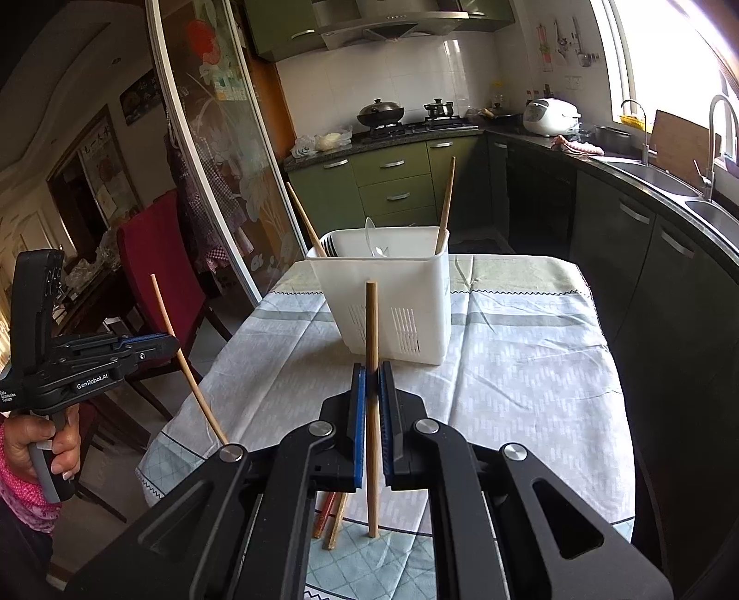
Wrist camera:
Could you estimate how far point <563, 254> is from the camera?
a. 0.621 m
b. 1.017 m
b.
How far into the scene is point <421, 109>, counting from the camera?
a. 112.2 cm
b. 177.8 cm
b.
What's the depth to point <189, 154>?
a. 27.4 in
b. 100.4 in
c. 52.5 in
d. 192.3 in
a.
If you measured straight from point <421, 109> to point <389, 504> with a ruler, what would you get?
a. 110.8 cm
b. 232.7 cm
b.
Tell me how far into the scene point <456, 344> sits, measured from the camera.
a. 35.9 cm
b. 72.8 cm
a.
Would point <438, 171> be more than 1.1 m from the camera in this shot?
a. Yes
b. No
a.
